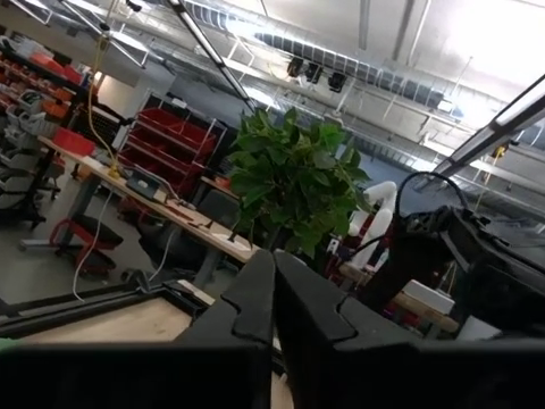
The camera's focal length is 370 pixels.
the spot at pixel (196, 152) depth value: 531.6 centimetres.
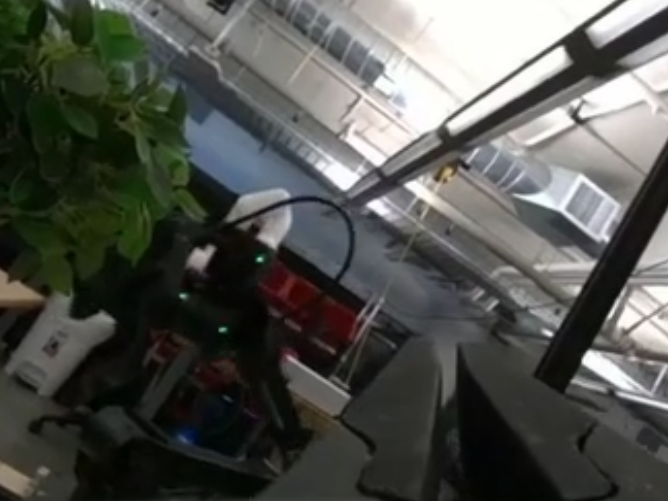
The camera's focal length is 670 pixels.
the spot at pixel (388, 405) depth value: 8.0 centimetres.
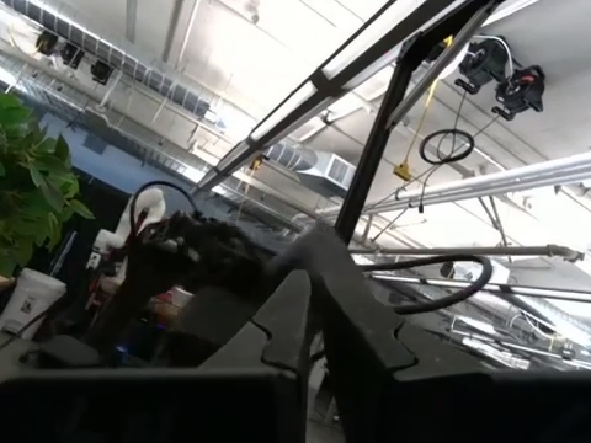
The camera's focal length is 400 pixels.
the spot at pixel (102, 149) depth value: 483.4 centimetres.
